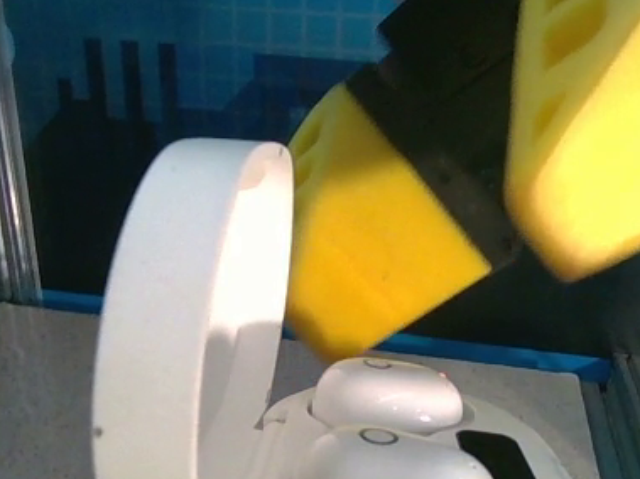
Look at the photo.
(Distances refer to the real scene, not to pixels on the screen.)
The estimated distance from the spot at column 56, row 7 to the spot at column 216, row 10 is 18.0 cm.
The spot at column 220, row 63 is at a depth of 73.1 cm.
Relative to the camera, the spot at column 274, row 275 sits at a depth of 9.4 cm.
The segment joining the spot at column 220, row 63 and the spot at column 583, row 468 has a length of 54.0 cm.
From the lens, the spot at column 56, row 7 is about 75.9 cm away.
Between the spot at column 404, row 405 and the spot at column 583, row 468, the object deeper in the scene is the spot at column 583, row 468.
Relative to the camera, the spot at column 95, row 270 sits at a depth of 85.1 cm.
